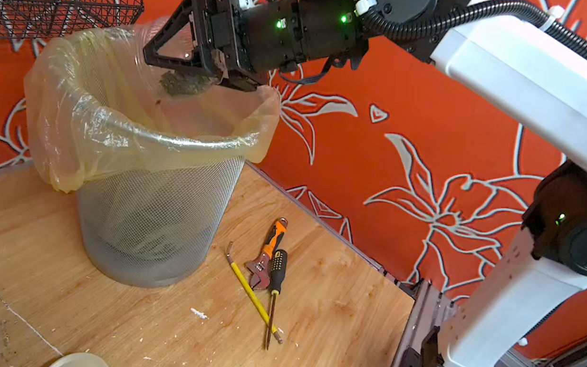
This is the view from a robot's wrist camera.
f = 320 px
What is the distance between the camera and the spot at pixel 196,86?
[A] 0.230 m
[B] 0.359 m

B

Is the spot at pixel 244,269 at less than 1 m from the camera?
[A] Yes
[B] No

A

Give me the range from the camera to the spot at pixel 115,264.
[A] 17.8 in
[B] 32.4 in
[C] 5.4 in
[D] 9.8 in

A

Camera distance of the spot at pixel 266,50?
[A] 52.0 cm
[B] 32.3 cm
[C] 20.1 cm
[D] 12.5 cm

B

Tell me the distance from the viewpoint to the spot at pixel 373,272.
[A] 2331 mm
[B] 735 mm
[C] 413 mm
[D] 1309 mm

B

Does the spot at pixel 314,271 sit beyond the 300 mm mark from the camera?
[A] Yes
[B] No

A

